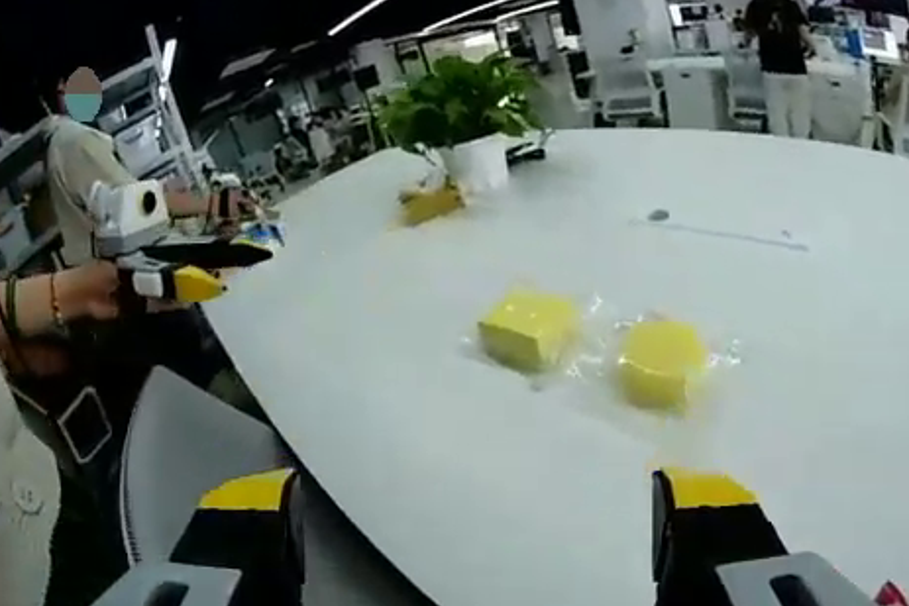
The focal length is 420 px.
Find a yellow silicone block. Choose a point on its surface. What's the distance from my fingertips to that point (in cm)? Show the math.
Where the fingertips would meet: pixel (510, 466), depth ≈ 12.8 cm
Yellow silicone block: pixel (527, 330), depth ≈ 40.9 cm
Forward = object depth − fingertip depth = 40.9 − 12.8 = 28.1 cm
Right of the fingertips ≈ 4.0 cm
Down from the fingertips ≈ -2.2 cm
Straight-line distance = √(forward² + right² + down²) = √(28.1² + 4.0² + (-2.2)²) = 28.5 cm
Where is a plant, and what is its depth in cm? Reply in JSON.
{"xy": [466, 101], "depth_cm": 80.9}
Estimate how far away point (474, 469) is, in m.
0.333
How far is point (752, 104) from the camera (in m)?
2.291
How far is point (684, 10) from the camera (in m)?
4.056
